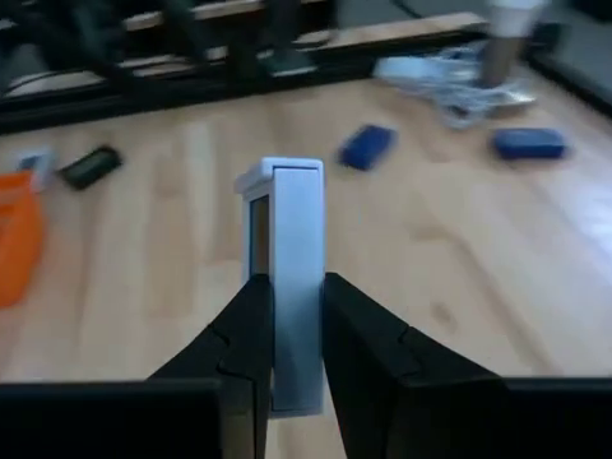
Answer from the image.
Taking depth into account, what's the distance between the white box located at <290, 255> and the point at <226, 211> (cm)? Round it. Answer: 29cm
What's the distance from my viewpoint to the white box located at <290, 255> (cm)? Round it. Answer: 10cm
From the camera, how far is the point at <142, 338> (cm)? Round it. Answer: 29cm
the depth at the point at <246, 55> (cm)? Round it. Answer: 51cm
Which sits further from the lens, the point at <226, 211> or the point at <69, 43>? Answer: the point at <69, 43>
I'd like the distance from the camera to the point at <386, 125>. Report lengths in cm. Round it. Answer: 49cm
